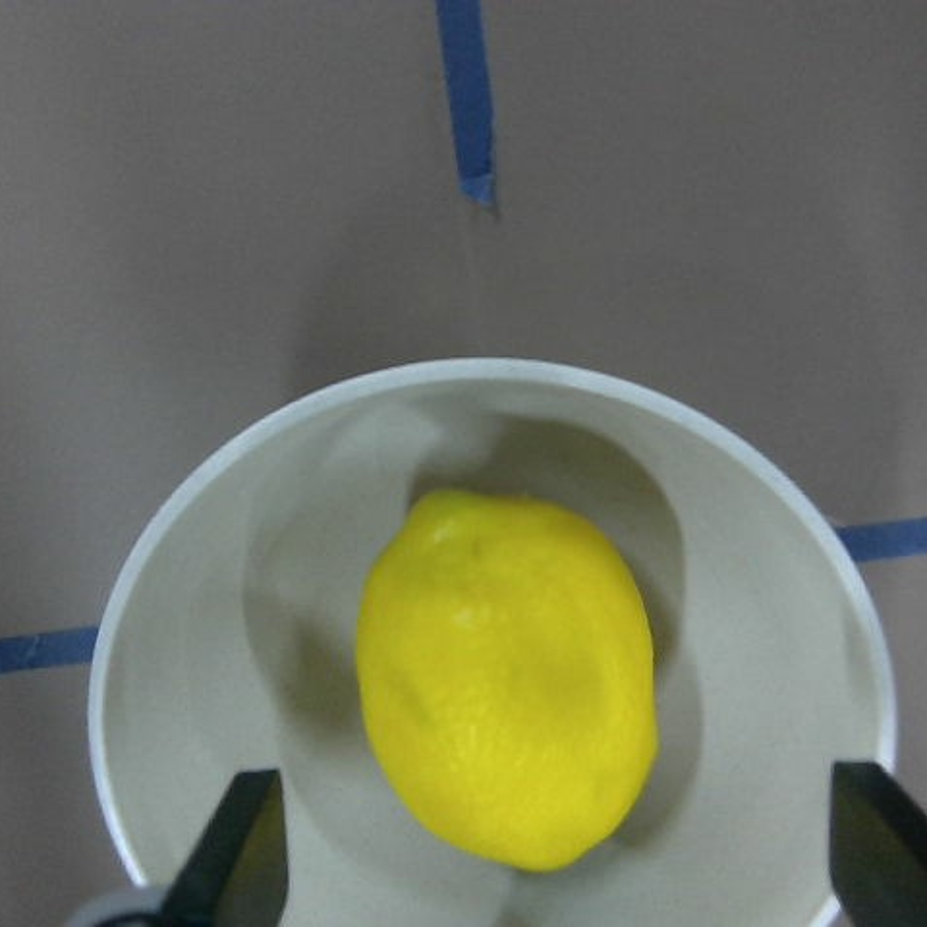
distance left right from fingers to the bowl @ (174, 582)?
Left: 0.073 m

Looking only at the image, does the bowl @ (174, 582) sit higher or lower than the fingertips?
Higher

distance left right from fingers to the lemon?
Left: 0.008 m

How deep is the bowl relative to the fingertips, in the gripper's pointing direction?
0.019 m

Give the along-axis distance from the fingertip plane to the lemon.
0.025 m

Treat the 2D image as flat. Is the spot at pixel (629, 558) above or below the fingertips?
Above

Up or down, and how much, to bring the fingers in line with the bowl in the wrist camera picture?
Up: 0.032 m

